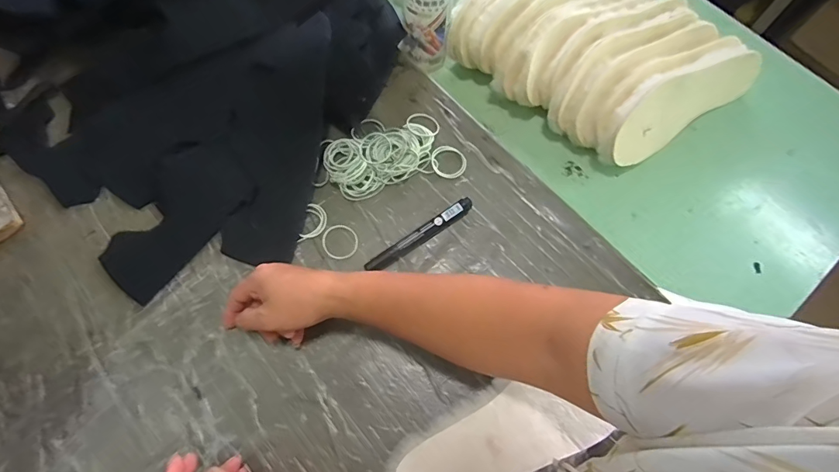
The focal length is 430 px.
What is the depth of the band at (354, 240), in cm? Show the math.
Opposite edges: (321, 242), (359, 242)
Real size across the view ≈ 4.4 cm
Size in pixels = 359 − 321 = 38 px
Depth = focal length × real size ÷ size in pixels = 430 × 4.4 ÷ 38 = 49.8 cm
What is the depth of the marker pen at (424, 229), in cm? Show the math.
Opposite edges: (368, 271), (472, 201)
Real size across the view ≈ 14.4 cm
Size in pixels = √((472 − 368)² + (271 − 201)²) = 125 px
Depth = focal length × real size ÷ size in pixels = 430 × 14.4 ÷ 125 = 49.5 cm
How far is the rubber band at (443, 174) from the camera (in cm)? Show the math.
Opposite edges: (429, 162), (467, 162)
Real size across the view ≈ 4.6 cm
Size in pixels = 467 − 429 = 38 px
Depth = focal length × real size ÷ size in pixels = 430 × 4.6 ÷ 38 = 52.1 cm
